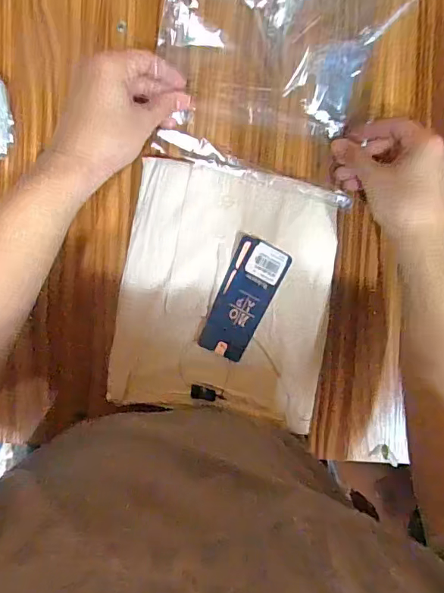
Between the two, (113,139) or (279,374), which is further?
(279,374)

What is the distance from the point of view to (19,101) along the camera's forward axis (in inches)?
19.09

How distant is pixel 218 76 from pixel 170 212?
0.158 metres

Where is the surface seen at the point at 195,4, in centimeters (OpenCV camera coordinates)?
(-2.8, -30.3, 48.2)

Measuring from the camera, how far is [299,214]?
473 millimetres

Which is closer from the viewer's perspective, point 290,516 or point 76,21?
point 290,516

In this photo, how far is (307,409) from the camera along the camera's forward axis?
478 mm

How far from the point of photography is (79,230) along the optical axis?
19.28 inches

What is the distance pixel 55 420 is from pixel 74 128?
0.300m

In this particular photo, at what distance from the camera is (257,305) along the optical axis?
0.467m

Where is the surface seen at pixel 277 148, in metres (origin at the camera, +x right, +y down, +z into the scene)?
(0.060, -0.158, 0.497)

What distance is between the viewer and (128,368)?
46.8cm

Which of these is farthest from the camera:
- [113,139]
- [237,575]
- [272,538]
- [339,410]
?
[339,410]

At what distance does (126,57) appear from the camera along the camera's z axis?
0.384 meters

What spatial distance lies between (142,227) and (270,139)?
0.545 ft

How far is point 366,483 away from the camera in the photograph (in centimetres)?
50.7

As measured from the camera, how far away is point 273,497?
314mm

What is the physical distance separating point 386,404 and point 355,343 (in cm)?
7.4

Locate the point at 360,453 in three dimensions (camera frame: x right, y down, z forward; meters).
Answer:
(0.152, 0.173, 0.511)

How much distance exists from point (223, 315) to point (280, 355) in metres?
0.071

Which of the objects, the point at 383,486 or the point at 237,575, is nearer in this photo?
the point at 237,575

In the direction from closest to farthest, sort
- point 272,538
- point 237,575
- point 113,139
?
point 237,575 < point 272,538 < point 113,139

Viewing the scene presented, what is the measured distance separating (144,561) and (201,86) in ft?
1.437
